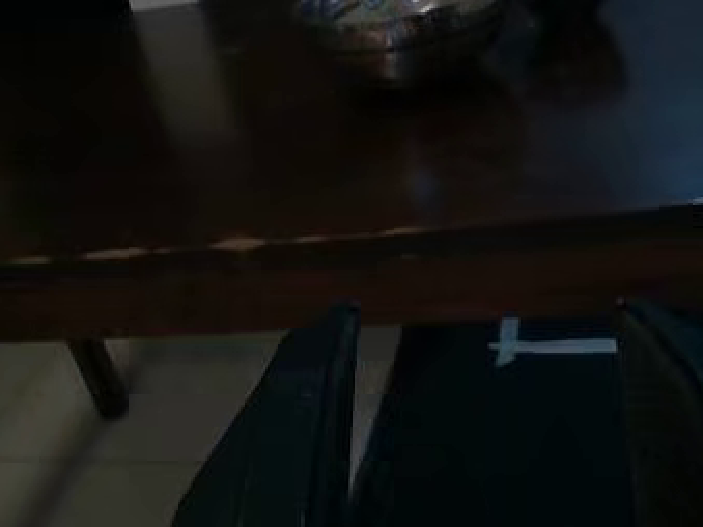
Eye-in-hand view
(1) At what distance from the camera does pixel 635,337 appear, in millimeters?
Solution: 102 mm
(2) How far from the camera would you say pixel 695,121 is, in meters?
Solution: 0.474 m
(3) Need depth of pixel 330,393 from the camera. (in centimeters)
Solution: 8.6 cm
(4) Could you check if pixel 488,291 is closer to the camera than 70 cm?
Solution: yes
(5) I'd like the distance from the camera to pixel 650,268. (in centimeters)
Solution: 42.0 cm
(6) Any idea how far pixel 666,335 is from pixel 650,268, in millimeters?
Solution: 344 mm
